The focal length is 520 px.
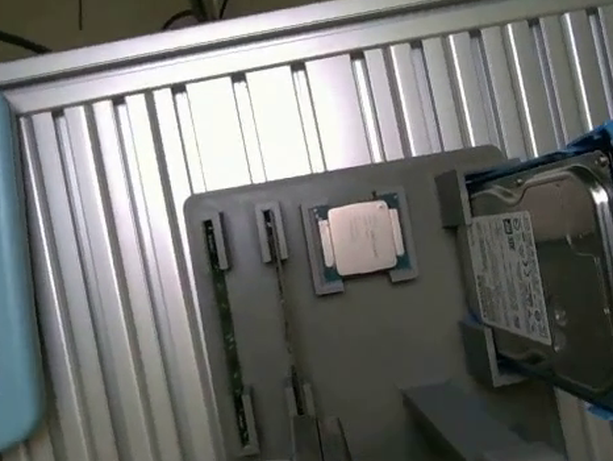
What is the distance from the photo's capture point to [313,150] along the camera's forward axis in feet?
1.12

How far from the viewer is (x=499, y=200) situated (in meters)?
0.27

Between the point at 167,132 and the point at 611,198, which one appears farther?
the point at 167,132

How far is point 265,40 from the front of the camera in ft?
1.14

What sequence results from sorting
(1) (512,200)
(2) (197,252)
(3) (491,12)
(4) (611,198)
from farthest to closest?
(3) (491,12) > (2) (197,252) > (1) (512,200) > (4) (611,198)

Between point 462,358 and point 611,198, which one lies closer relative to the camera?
point 611,198

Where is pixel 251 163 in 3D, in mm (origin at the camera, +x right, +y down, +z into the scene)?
(-36, -43, 339)

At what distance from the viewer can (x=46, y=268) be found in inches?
12.75

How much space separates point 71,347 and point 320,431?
243 millimetres

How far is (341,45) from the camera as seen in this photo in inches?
13.56

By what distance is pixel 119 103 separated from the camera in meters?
0.34

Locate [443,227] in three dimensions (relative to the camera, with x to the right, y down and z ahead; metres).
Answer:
(0.087, -0.002, 0.335)

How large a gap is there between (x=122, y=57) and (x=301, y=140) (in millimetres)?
129

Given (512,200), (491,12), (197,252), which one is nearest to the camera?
(512,200)

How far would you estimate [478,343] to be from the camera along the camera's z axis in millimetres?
311

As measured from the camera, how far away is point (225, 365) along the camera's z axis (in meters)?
0.32

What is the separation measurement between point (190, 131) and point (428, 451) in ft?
0.84

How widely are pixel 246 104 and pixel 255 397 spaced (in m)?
0.19

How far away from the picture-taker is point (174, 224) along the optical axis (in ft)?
1.09

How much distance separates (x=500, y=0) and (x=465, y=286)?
0.637 feet

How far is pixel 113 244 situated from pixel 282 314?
0.387ft

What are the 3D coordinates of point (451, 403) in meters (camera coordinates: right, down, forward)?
(0.081, 0.096, 0.291)
